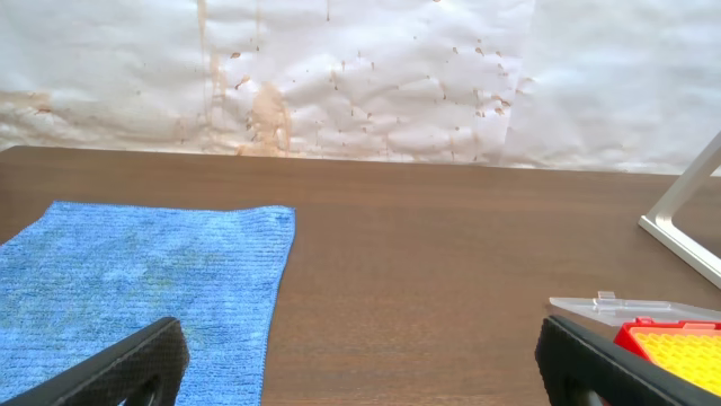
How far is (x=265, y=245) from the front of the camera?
398mm

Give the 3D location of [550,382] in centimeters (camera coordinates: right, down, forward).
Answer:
(4.7, 4.2, 8.5)

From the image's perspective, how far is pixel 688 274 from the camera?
40.0 cm

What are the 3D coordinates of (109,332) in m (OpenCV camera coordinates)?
(-0.195, 0.102, 0.290)

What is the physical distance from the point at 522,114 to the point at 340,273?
1.390ft

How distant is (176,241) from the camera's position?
0.40 meters

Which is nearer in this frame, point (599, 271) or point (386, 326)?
point (386, 326)

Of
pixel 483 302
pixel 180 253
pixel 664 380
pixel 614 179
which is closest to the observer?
pixel 664 380

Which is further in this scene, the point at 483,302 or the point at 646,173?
the point at 646,173

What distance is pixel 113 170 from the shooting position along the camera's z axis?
1.774 feet

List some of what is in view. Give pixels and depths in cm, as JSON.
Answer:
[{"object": "cloth", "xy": [134, 287], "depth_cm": 33.5}, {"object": "white papered wall", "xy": [361, 68], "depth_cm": 56.0}]

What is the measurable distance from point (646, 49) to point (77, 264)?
2.635 ft

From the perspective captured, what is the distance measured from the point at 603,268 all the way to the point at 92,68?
2.426 ft

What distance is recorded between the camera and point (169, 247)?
0.39 m

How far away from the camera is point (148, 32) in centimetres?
52.7

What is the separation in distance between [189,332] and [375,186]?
0.33 metres

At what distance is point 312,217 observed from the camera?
1.511ft

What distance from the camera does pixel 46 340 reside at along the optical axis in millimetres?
281
